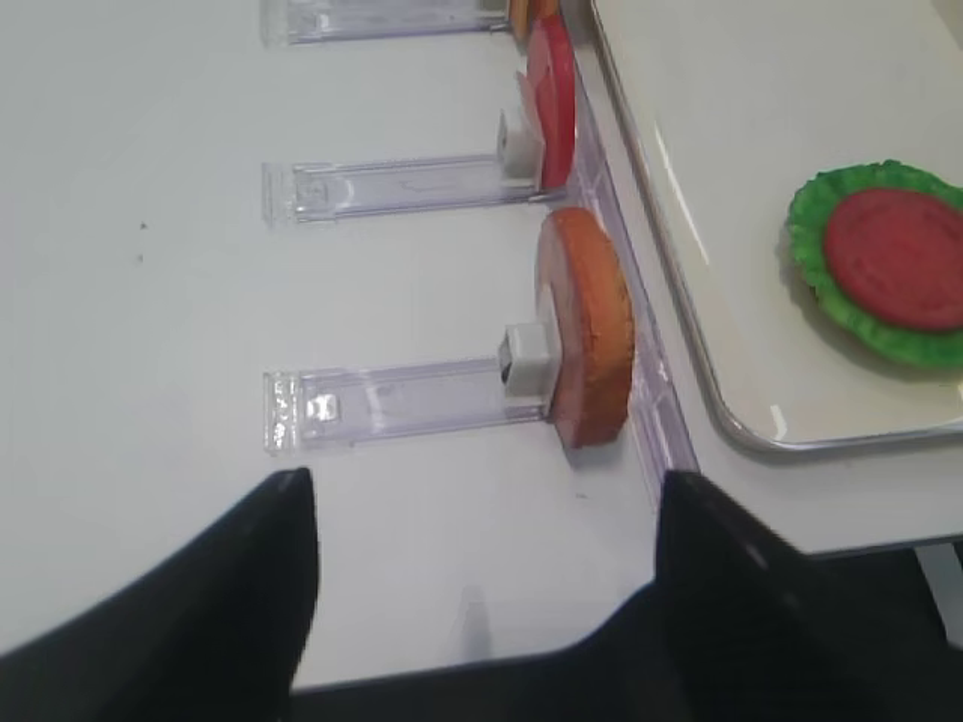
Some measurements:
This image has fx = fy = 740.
Is the red tomato slice @ (894, 241) at a distance of less than 700 millimetres from the tips of the gripper fingers? (yes/no)
yes

